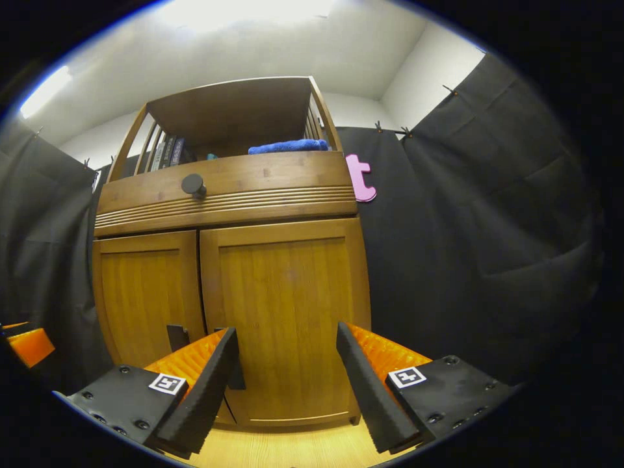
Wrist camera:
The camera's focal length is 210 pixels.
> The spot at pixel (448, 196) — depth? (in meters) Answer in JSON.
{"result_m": 0.889}
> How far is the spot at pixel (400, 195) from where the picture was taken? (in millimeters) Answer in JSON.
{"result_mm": 1024}
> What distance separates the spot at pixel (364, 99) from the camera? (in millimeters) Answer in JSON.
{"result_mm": 1563}
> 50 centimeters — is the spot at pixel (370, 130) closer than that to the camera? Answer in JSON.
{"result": false}
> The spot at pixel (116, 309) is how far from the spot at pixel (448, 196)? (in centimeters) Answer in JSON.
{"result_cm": 132.2}
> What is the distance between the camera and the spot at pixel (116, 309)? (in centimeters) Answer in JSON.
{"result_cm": 24.3}
